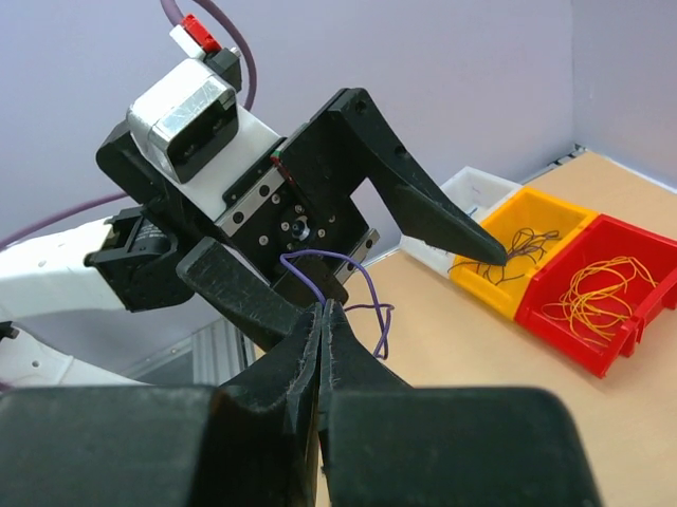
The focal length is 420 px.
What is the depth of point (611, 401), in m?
0.468
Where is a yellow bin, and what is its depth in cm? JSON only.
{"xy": [532, 210], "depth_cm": 64.0}
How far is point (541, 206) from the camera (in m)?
0.624
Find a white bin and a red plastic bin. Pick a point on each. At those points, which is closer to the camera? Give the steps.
White bin: pixel (476, 190), depth: about 73.5 cm
Red plastic bin: pixel (609, 238), depth: about 54.5 cm
Depths: 54.5 < 73.5
Answer: red plastic bin
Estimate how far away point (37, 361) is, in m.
0.408
